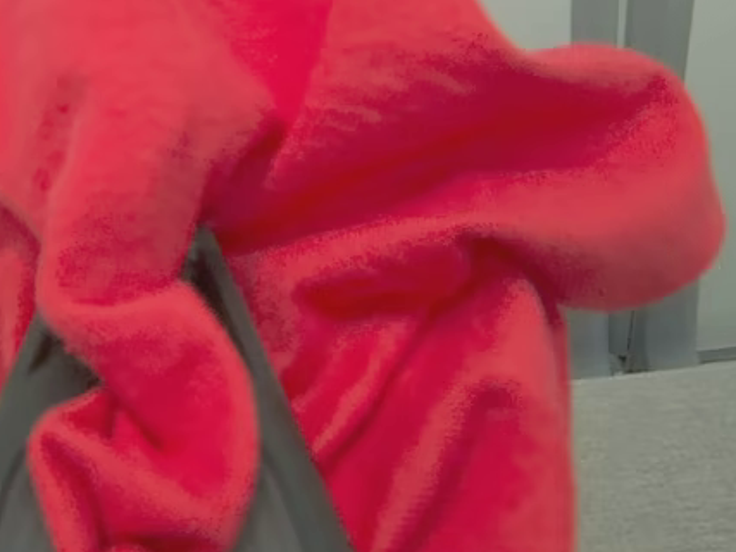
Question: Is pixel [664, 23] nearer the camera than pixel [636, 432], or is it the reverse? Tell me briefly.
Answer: Of pixel [636, 432] and pixel [664, 23], the one nearer the lens is pixel [636, 432].

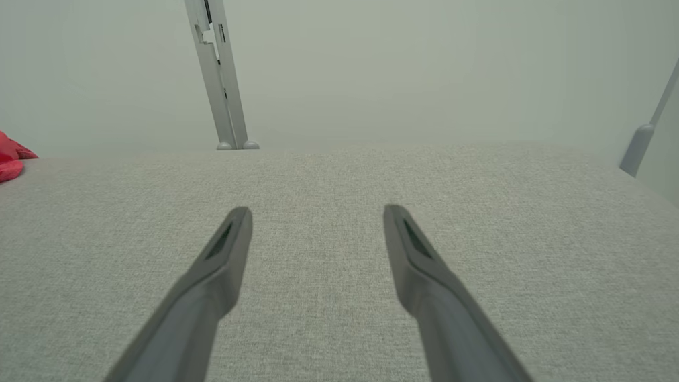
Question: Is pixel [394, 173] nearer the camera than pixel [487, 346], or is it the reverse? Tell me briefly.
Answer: Of pixel [487, 346] and pixel [394, 173], the one nearer the lens is pixel [487, 346].

